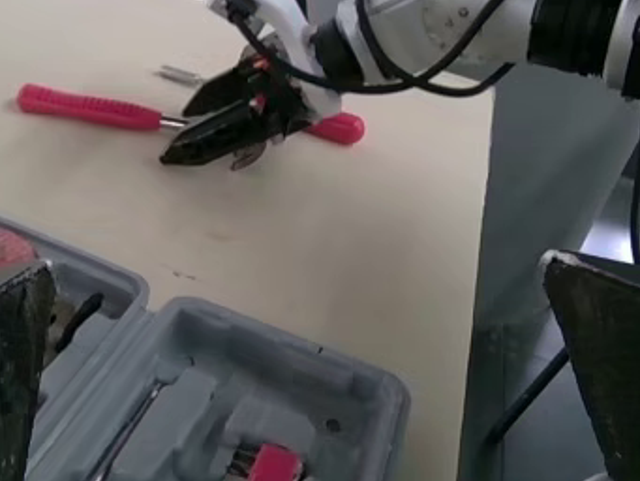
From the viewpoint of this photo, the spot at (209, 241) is forty-one centimetres away.
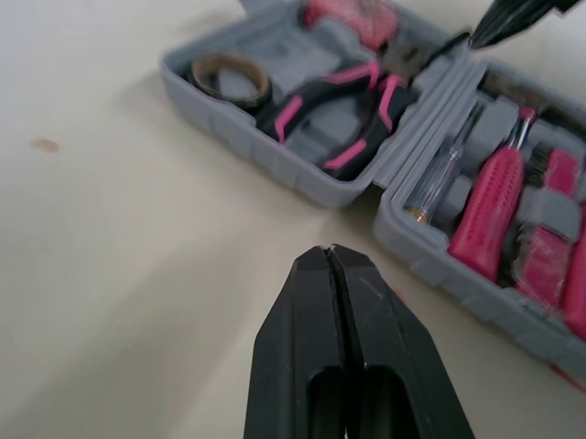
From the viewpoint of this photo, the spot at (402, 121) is twenty centimetres away.
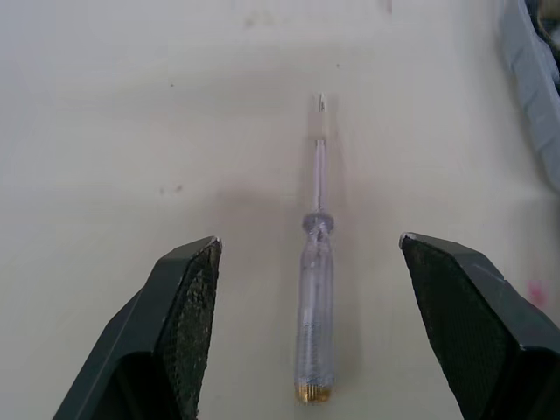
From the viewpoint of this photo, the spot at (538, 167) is fifteen centimetres away.
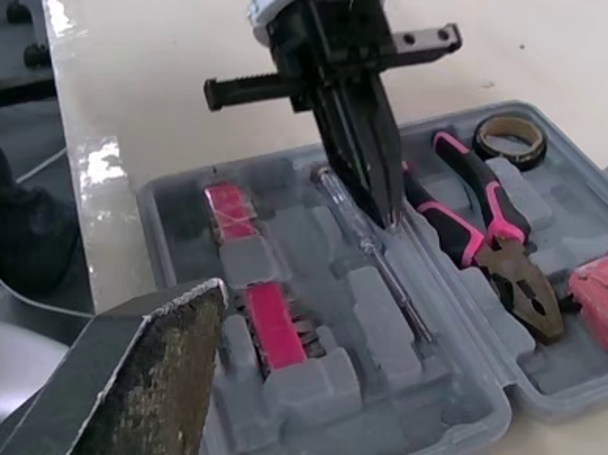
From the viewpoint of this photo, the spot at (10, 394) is forty-two centimetres away.
